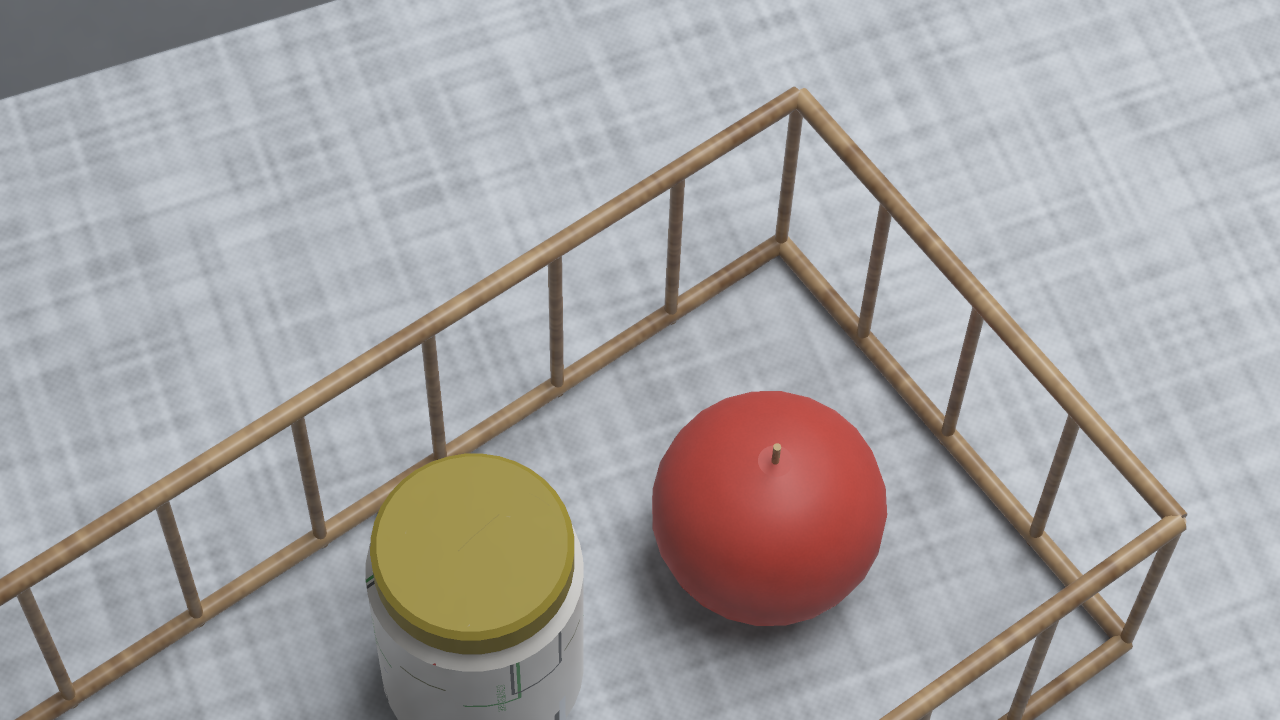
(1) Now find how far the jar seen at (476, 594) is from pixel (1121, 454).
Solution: 20.0cm
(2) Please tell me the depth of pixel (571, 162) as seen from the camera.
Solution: 103.3cm
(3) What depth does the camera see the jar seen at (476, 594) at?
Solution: 84.0cm
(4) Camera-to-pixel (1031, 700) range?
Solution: 93.1cm
